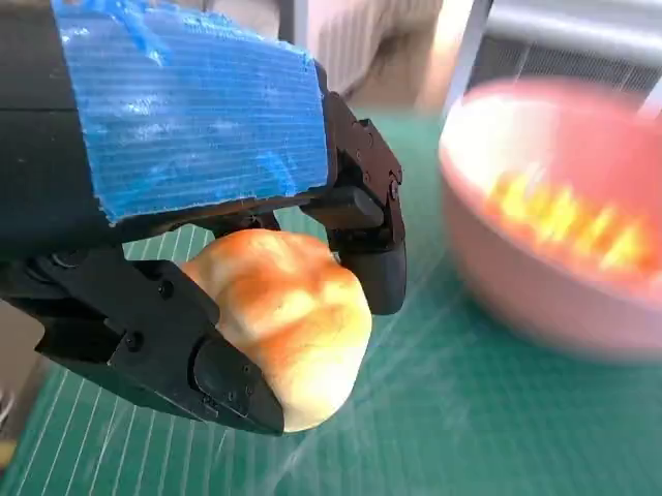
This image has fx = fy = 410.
Which is nearer to the camera, would you say: the surface at <550, 320> or the surface at <532, 69>? Reply in plain English.
Between the surface at <550, 320> and the surface at <532, 69>, the one closer to the camera is the surface at <550, 320>.
Say the depth of the surface at <74, 475>. Reply in plain English.
Measured from the camera, the surface at <74, 475> is 17.3 centimeters away.
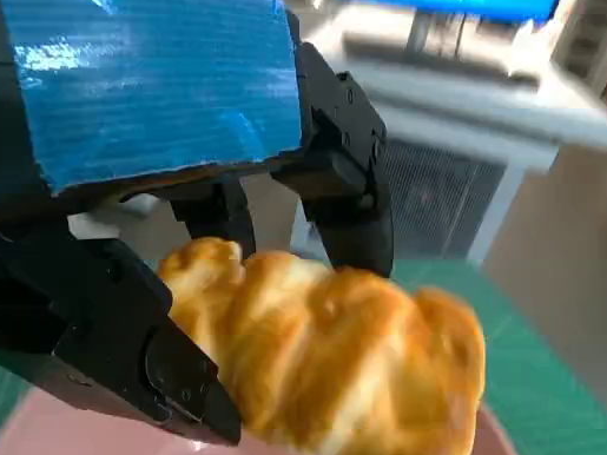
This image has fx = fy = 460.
Which is nearer to the camera, would you say: the surface at <456, 265> or the surface at <516, 149>? Reply in plain English.
Between the surface at <456, 265> and the surface at <516, 149>, the one closer to the camera is the surface at <456, 265>.
Say the depth of the surface at <35, 390>. Reply in plain English.
Measured from the camera, the surface at <35, 390> is 16.6 centimeters away.
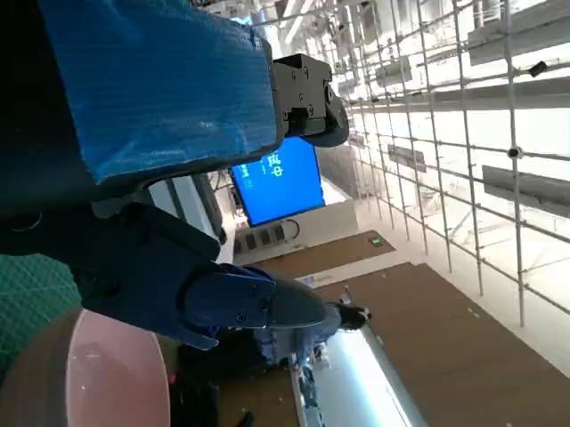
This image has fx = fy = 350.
Which is nearer to the camera, would you say: the surface at <487, 369> or the surface at <532, 178>? Reply in plain English.
Between the surface at <487, 369> and the surface at <532, 178>, the one closer to the camera is the surface at <487, 369>.
Say the depth of the surface at <312, 184>. Reply in plain English.
Measured from the camera, the surface at <312, 184> is 147.8 centimeters away.
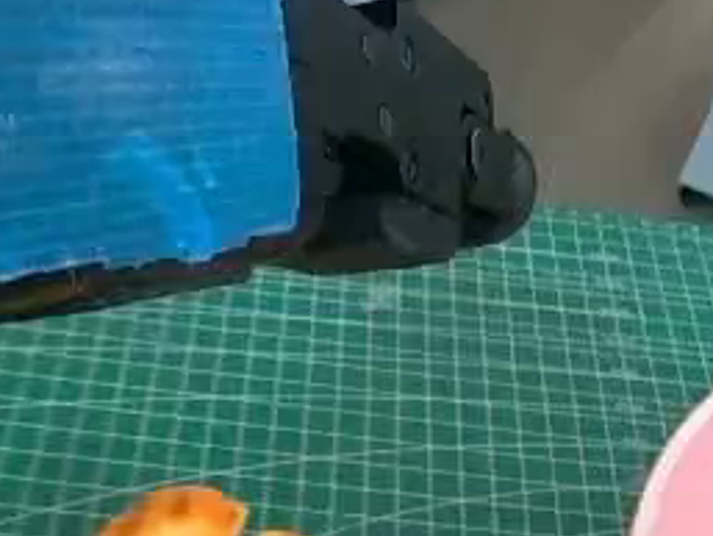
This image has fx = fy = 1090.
Which is nearer to the camera, would you say: the surface at <586, 504> or the surface at <661, 106>? Reply in plain English.
Between the surface at <586, 504> and the surface at <661, 106>, the one closer to the camera is the surface at <586, 504>.
Say the depth of the surface at <131, 423>. Reply in plain English.
Measured from the camera, the surface at <131, 423> is 32.2 centimeters away.
